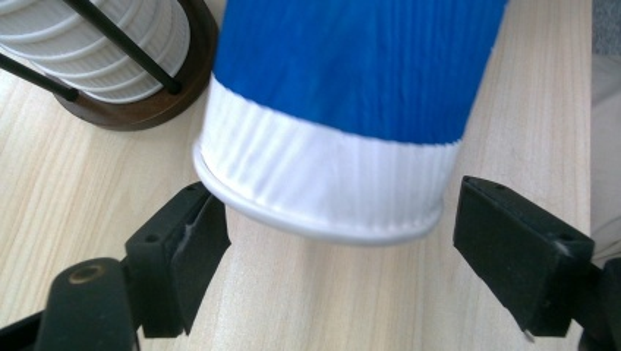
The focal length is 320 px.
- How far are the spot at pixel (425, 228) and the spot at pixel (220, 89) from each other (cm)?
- Roughly 5.9 centimeters.
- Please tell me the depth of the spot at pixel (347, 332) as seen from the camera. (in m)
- Roughly 0.166 meters.
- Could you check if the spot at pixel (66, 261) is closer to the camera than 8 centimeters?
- No.
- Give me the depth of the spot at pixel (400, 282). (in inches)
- Roughly 6.7 inches.
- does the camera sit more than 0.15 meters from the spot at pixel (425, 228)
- No.
